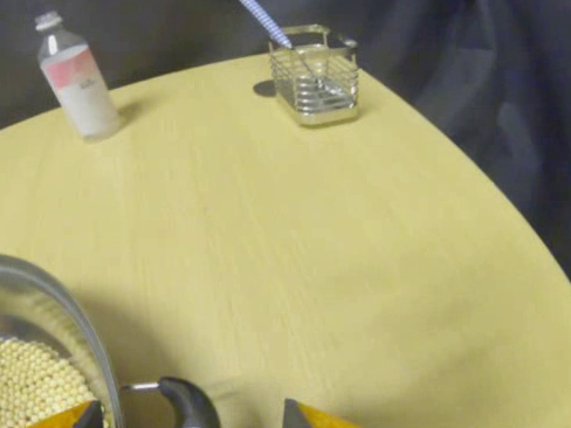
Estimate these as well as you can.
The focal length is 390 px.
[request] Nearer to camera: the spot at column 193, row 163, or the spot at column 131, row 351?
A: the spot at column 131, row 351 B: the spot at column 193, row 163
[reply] A: the spot at column 131, row 351
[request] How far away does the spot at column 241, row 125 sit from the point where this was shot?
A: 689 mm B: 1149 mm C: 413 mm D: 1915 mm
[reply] C: 413 mm
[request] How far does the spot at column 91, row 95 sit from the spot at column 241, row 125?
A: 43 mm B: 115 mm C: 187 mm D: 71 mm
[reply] C: 187 mm
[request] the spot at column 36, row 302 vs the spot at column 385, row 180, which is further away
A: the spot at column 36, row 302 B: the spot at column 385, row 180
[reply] B: the spot at column 385, row 180
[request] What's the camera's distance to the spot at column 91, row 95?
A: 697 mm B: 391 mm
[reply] B: 391 mm
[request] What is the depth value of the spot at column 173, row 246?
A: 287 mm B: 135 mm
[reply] A: 287 mm
